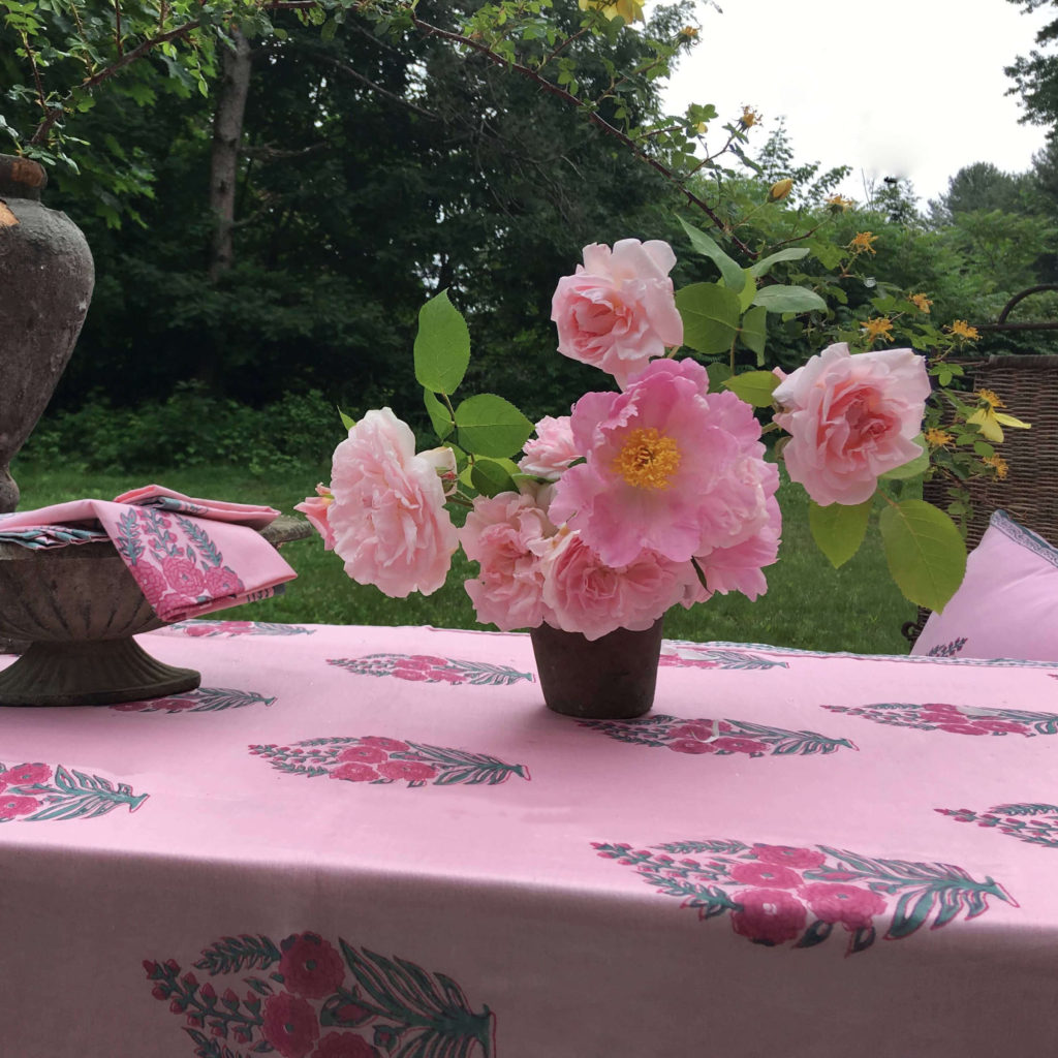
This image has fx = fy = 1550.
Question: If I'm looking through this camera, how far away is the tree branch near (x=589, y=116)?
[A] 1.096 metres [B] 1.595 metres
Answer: [B] 1.595 metres

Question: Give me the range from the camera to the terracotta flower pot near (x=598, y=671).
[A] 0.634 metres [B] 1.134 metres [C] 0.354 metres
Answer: [B] 1.134 metres

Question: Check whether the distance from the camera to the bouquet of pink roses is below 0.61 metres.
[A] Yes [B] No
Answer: [B] No

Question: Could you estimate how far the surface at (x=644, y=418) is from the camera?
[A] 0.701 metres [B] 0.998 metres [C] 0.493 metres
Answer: [B] 0.998 metres

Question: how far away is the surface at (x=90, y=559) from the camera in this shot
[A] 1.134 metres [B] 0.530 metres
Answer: [A] 1.134 metres

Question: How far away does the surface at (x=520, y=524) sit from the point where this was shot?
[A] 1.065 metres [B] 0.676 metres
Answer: [A] 1.065 metres

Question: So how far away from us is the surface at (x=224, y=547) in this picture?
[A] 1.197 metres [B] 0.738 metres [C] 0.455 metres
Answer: [A] 1.197 metres

